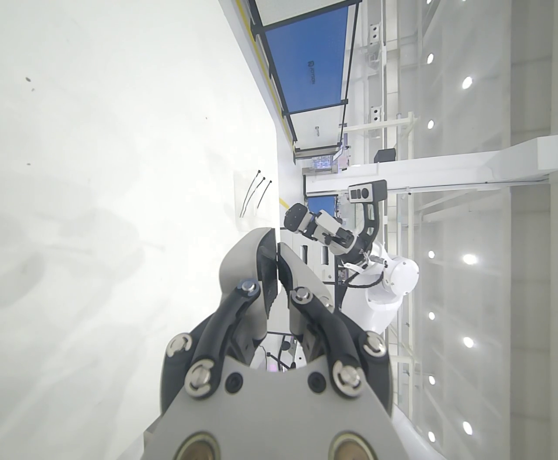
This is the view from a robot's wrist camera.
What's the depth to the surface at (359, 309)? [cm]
40.9 cm.
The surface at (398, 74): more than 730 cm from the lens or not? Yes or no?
No.
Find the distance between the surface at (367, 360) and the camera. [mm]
63 mm.
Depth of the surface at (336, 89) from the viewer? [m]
2.510 m.
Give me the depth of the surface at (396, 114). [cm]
421.0 cm.
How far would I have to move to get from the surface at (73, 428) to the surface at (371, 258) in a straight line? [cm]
40.2 cm.
